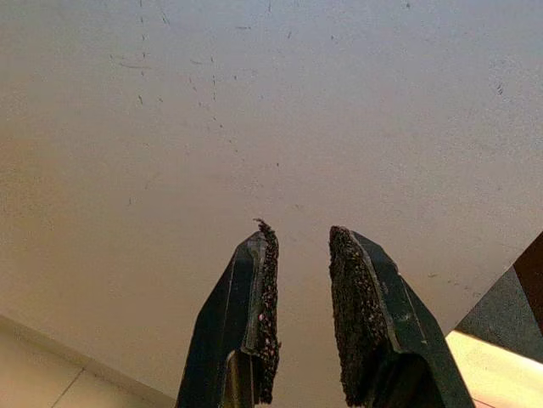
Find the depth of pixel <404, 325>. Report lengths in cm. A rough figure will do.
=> 7 centimetres
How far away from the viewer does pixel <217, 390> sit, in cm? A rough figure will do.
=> 6 centimetres
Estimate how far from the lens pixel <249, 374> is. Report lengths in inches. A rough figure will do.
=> 3 inches
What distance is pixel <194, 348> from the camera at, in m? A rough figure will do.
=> 0.07 metres
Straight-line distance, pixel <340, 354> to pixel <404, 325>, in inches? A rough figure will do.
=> 1 inch
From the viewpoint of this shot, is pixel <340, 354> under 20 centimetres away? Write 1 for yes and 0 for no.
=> 1
